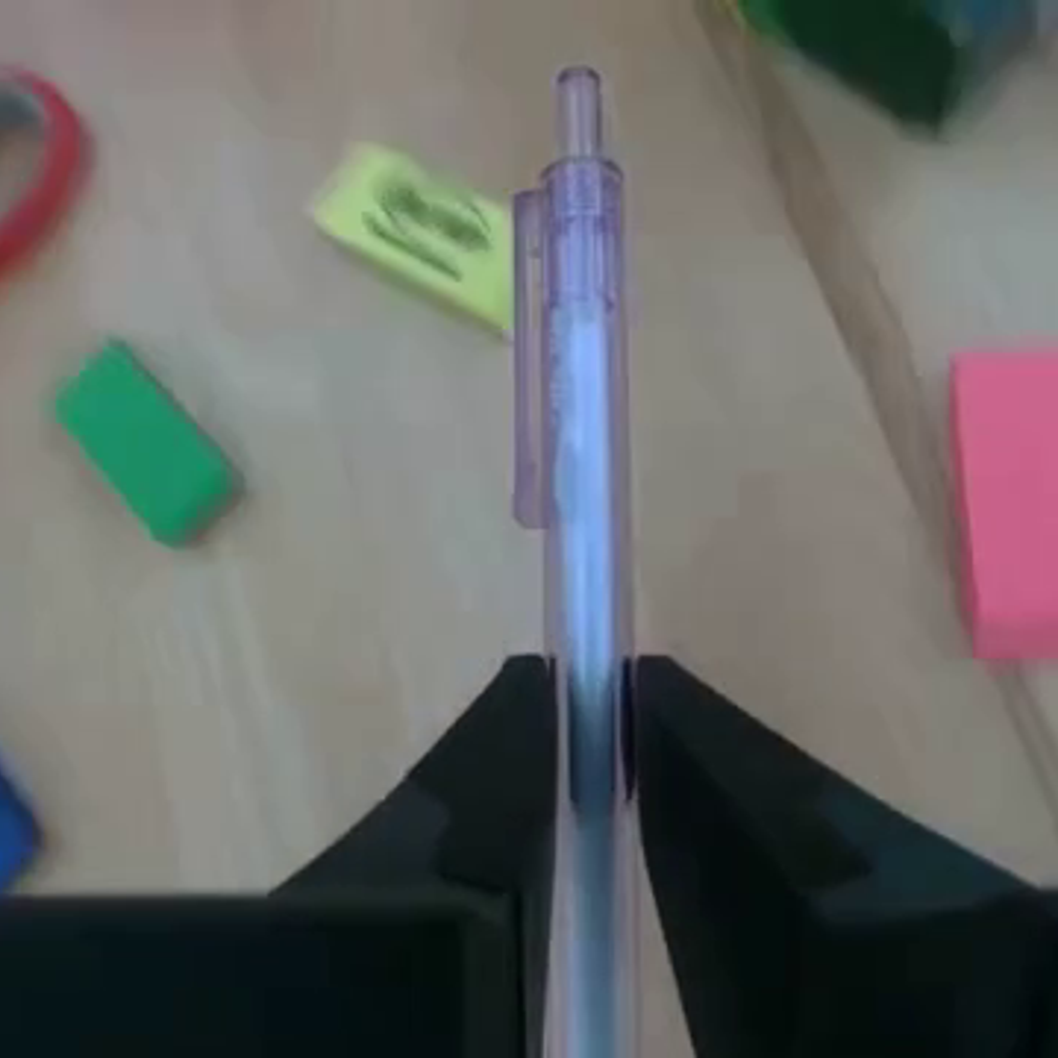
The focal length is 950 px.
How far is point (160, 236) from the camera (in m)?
0.202
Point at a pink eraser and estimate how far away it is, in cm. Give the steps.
Position in the image: (1035, 542)
Edges: (1021, 350), (1042, 658)
Apparent size = √((1042 − 1021)² + (658 − 350)²) = 309 px
True size ≈ 4.9 cm
Depth = focal length × true size / apparent size = 950 × 4.9 / 309 = 15.1 cm
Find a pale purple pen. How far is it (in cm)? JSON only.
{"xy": [571, 327], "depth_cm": 11.1}
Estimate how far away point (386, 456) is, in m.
0.178
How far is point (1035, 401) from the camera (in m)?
0.150
